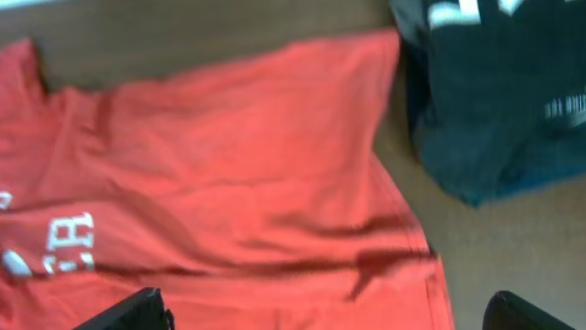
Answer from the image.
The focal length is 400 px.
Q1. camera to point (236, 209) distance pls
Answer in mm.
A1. 410 mm

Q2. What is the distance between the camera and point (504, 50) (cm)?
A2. 30.9 cm

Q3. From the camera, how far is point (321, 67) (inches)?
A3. 16.6 in

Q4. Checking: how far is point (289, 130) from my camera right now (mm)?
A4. 415 mm

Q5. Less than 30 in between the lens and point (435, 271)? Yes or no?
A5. yes

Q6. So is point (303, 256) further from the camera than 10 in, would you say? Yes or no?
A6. yes

